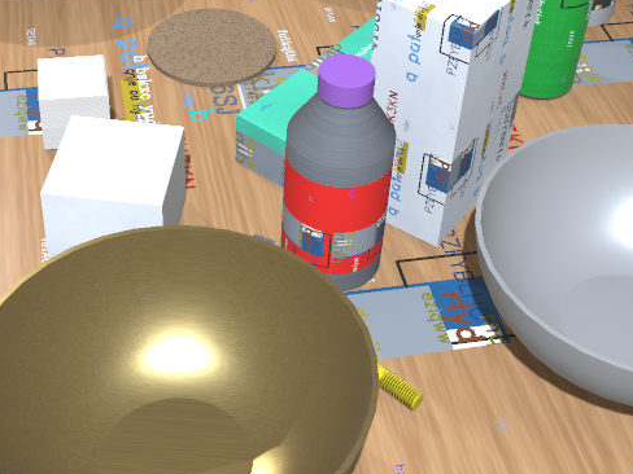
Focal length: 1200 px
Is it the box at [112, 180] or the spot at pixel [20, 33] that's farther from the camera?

the spot at pixel [20, 33]

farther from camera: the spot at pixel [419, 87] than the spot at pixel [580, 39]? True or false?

false

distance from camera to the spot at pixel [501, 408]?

641 mm

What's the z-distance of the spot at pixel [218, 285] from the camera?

633 mm

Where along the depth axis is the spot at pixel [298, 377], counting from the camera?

616 mm

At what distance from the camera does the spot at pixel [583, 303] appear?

695 mm

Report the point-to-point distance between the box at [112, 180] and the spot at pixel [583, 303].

279 mm

